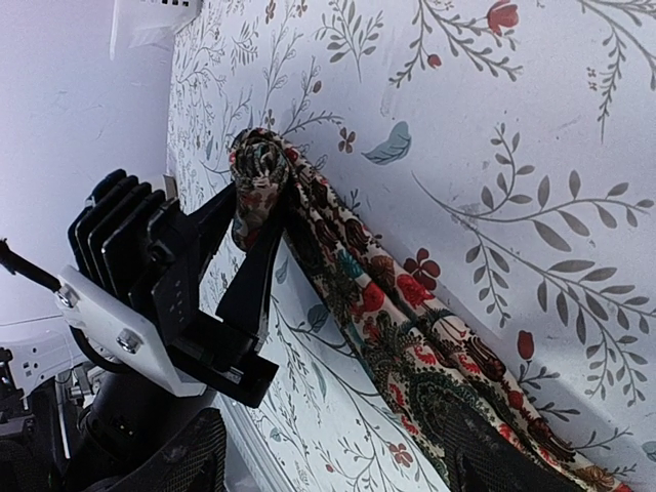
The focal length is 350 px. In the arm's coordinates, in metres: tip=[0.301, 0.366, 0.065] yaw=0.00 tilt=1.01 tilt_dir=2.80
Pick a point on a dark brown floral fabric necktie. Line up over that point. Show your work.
Dark brown floral fabric necktie: pixel (434, 371)
Spot straight below the gripper: (429, 376)
Gap right in the picture ≈ 0.002 m
Gap up in the picture ≈ 0.002 m
Picture right, in the arm's axes = (cos(yaw), sin(yaw)) = (cos(0.00), sin(0.00)) = (1.000, 0.000)
Picture up, in the arm's axes = (-sin(yaw), cos(yaw)) = (0.000, 1.000)
Move = gap right × picture right + gap up × picture up = 0.002 × (1.000, 0.000) + 0.002 × (0.000, 1.000) = (0.002, 0.002) m
Goal = tip + move = (0.301, 0.366) + (0.002, 0.002) = (0.303, 0.368) m
Distance to move = √(0.002² + 0.002²) = 0.003 m
Already lined up (within 0.02 m)? 0.003 < 0.02, so yes
